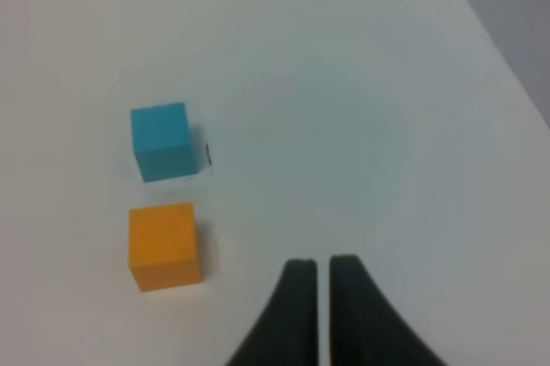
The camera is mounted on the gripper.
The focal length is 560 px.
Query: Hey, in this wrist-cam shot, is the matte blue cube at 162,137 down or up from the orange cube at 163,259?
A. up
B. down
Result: A. up
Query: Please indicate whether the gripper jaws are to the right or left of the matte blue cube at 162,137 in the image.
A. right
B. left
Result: A. right
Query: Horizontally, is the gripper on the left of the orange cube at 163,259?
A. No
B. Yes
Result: A. No
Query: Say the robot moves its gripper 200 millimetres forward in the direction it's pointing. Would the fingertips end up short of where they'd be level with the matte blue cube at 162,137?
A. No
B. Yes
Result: B. Yes
